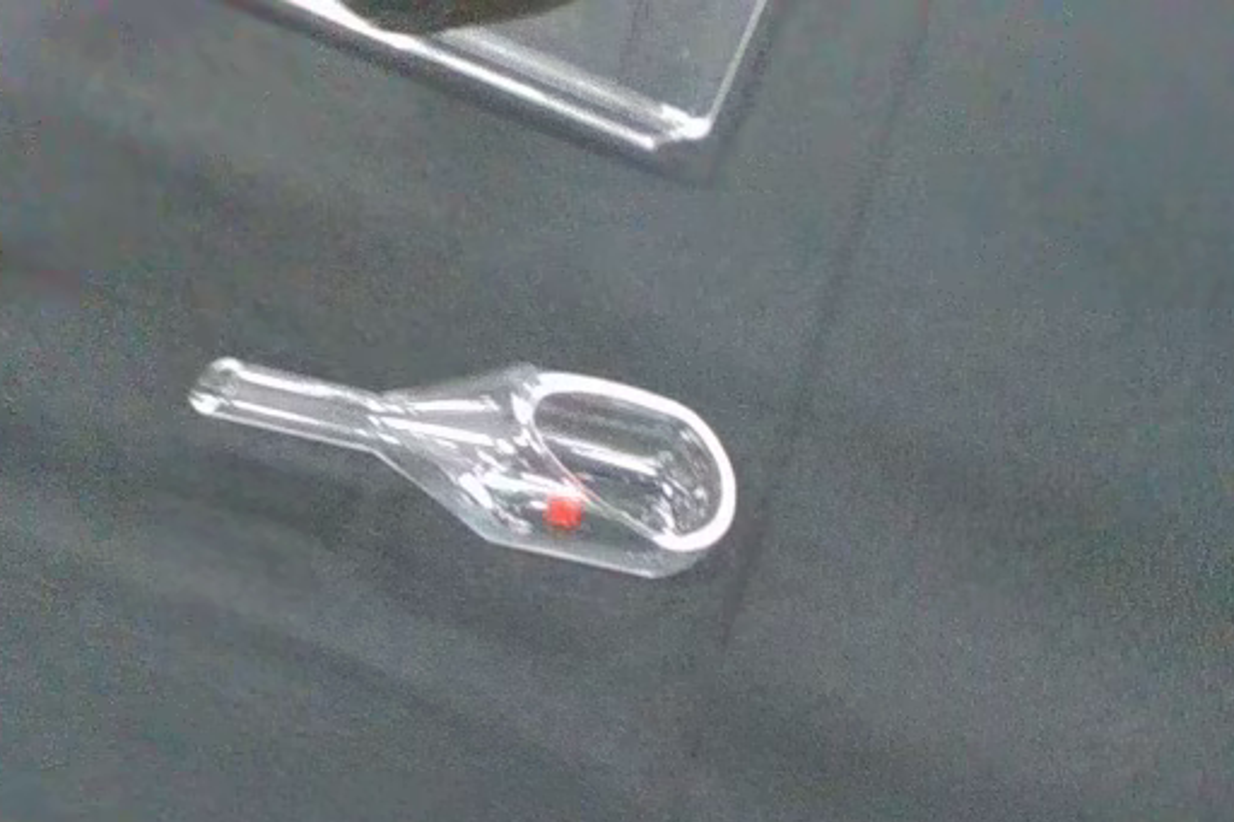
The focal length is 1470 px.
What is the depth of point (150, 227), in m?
0.315
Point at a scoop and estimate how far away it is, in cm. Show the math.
Position in the image: (596, 471)
Edges: (197, 385), (734, 502)
Apparent size = sqrt((734 - 197)**2 + (502 - 385)**2) = 550 px
Physical size ~ 11.0 cm
Depth = focal length * physical size / apparent size = 1470 * 11.0 / 550 = 29.4 cm
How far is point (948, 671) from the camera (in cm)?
30.6
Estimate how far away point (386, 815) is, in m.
0.266
